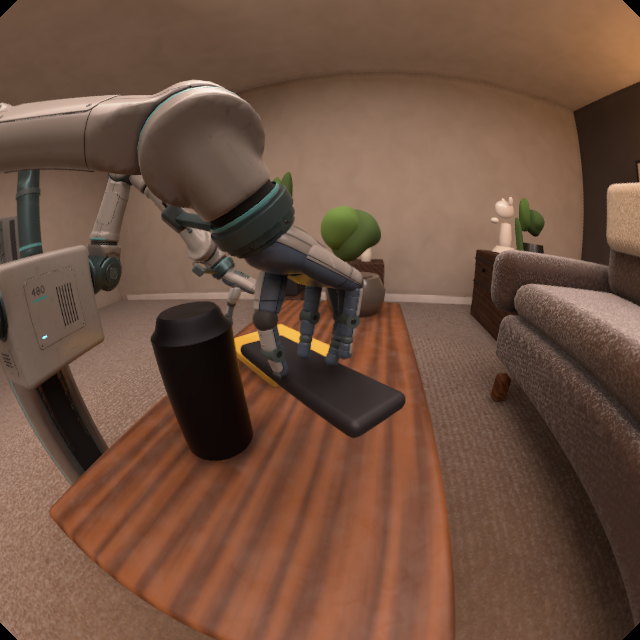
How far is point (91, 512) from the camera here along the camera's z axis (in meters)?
0.225

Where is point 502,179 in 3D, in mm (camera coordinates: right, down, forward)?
(2228, -1715, 2383)

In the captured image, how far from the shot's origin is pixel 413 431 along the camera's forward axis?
441mm

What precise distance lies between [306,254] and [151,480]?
1.428ft

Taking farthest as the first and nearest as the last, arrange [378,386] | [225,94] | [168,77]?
[168,77] → [378,386] → [225,94]

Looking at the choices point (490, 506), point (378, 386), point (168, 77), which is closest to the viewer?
point (378, 386)

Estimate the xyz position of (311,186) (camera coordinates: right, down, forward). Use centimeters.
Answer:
(-10.2, -160.6, 291.7)

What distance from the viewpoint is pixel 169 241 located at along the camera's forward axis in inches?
139.06

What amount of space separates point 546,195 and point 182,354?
4.030 m

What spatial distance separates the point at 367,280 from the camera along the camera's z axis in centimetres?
101.3

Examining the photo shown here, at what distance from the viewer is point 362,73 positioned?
7.396 feet

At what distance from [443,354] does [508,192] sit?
7.804ft

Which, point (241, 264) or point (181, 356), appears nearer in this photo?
point (181, 356)

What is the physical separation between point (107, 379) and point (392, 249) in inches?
123.99

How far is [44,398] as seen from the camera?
400 millimetres

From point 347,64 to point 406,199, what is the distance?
1.872 metres

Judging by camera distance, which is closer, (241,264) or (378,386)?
(378,386)

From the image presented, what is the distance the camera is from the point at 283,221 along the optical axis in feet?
0.547

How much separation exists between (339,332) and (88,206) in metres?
5.326

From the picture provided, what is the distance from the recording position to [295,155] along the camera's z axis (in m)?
2.811

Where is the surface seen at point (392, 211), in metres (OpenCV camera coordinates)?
(0.845, -1.265, 2.840)

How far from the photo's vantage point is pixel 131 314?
313.0 cm

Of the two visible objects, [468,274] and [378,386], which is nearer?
[378,386]
